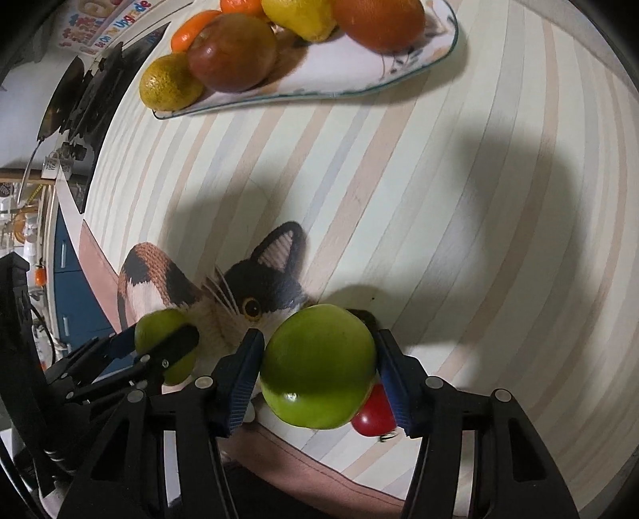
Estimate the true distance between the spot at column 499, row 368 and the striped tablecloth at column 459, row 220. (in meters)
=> Approx. 0.089m
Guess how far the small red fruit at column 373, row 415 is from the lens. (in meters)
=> Approx. 0.105m
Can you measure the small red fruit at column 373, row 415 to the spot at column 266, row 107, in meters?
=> Approx. 0.203m
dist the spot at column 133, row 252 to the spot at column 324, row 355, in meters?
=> Approx. 0.241m
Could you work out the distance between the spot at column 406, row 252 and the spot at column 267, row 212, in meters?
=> Approx. 0.087m
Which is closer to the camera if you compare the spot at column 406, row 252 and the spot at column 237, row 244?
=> The spot at column 406, row 252
